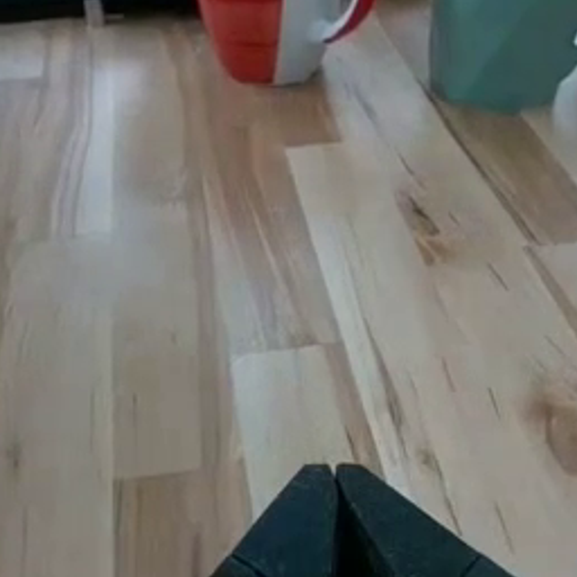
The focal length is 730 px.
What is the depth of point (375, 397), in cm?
26.1
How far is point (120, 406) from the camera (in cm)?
26.1
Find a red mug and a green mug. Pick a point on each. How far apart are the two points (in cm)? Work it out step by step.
Red mug: at (271, 1), depth: about 37.8 cm
Green mug: at (510, 3), depth: about 35.3 cm
Difference across the image: about 11.7 cm
Depth difference = 37.8 - 35.3 = 2.5 cm
Total distance = sqrt(difference across the image^2 + depth difference^2) = sqrt(11.7^2 + 2.5^2) = 12.0 cm
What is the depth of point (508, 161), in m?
0.363
